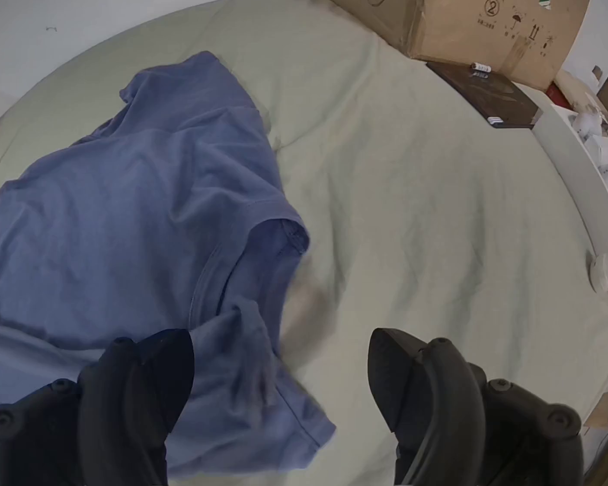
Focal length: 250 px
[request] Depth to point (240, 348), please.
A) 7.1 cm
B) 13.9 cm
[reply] B)
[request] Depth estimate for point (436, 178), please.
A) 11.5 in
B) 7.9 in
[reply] B)
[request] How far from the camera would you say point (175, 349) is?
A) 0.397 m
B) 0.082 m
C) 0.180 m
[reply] B)
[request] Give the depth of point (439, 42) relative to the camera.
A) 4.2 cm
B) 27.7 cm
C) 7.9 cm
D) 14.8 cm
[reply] B)
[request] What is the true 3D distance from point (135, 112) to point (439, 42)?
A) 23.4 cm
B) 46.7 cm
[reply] B)
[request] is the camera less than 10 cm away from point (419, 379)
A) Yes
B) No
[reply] A)
